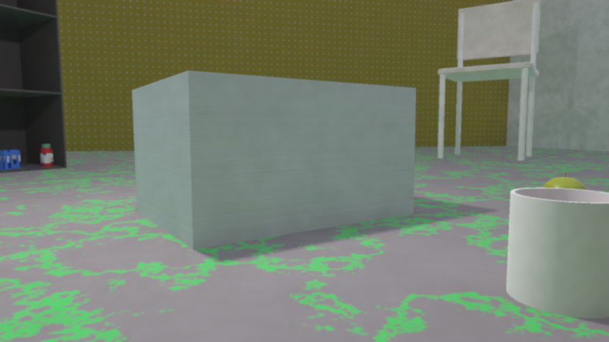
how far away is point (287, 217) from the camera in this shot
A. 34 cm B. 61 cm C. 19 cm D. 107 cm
B.
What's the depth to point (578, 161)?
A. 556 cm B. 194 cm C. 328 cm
B.
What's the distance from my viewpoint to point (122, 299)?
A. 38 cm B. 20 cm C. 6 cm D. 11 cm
A.
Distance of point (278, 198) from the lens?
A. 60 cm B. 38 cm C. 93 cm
A.
